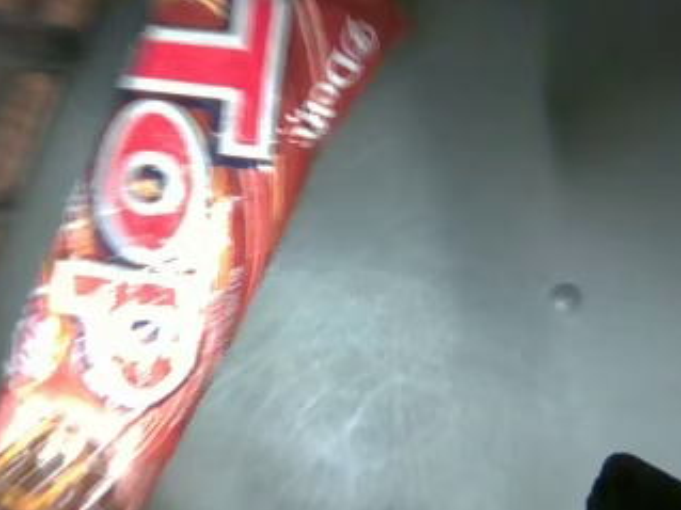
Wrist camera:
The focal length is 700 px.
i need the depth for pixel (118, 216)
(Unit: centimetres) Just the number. 14.2
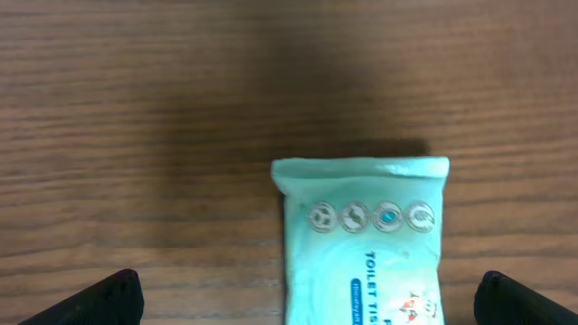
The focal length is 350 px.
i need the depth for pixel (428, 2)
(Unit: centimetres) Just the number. 20.5
